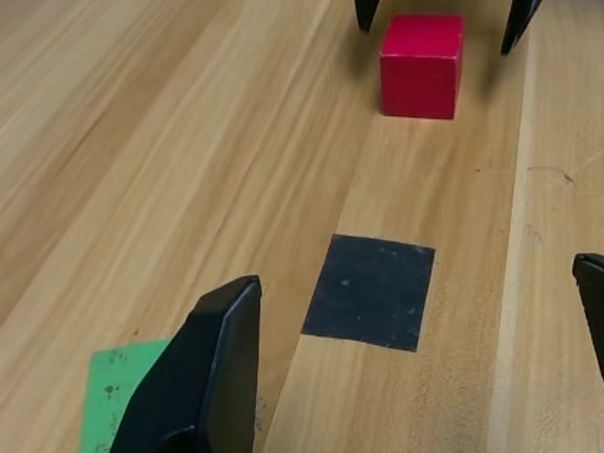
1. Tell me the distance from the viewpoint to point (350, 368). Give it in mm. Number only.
225
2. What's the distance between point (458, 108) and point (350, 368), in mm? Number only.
170
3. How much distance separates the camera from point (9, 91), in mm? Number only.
387
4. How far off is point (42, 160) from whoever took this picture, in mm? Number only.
339
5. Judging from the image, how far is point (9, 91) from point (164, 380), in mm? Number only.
361
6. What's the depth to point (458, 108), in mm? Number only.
320
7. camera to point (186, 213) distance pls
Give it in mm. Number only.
296
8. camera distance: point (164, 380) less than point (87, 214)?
Yes.
